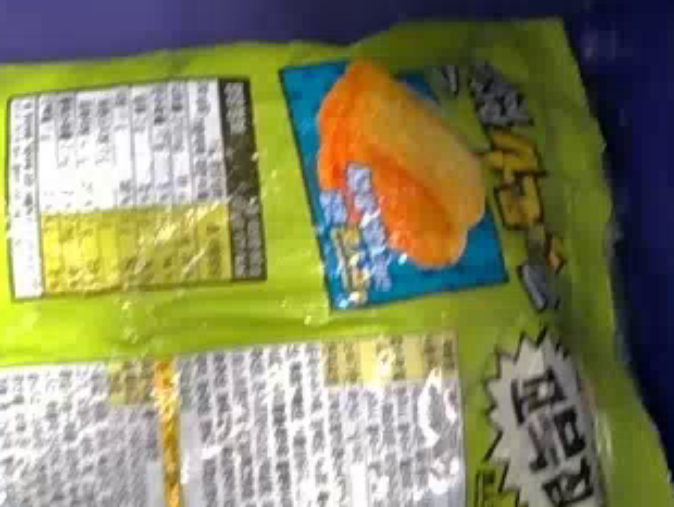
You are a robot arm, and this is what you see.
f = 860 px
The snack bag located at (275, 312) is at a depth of 21.7 centimeters.
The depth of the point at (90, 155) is 22.4 centimeters.
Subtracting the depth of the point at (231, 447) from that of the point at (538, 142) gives 3.9 centimeters.
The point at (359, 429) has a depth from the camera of 21.4 centimeters.
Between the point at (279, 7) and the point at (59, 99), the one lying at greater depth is the point at (279, 7).
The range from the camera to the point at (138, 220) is 21.9 centimeters.
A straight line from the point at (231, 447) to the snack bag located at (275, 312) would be 3.6 centimeters long.
